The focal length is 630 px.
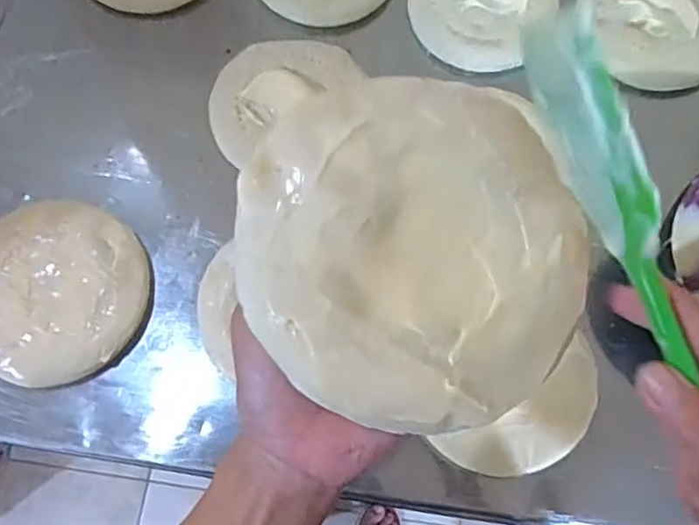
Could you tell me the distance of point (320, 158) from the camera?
0.817ft

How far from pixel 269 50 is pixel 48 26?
0.212m

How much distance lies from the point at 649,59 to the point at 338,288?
1.604 feet

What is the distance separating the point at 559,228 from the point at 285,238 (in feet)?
0.387

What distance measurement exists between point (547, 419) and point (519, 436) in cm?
2.5

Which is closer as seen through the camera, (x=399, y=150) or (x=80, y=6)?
(x=399, y=150)

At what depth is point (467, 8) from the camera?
2.000ft

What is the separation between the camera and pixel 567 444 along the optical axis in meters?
0.484

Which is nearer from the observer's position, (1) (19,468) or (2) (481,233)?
(2) (481,233)

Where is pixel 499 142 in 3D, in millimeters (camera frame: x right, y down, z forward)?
(63, -51, 266)

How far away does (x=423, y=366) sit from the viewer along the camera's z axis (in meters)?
0.246

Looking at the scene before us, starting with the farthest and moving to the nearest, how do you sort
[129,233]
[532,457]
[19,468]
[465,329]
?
[19,468]
[129,233]
[532,457]
[465,329]

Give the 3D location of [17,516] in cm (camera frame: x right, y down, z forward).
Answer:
(-62.4, 47.7, 119.2)

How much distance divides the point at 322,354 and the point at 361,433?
4.0cm

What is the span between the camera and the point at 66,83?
0.595 metres

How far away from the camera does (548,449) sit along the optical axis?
0.485 m

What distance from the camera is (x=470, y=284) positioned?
260mm

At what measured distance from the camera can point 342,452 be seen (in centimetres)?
25.6

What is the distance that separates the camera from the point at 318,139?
0.825 ft

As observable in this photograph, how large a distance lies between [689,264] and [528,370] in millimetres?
350

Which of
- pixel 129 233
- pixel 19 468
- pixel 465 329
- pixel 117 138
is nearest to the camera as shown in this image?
pixel 465 329

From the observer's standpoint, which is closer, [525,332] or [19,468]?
[525,332]

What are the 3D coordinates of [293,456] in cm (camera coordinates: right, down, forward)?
(-2.3, 7.9, 25.8)
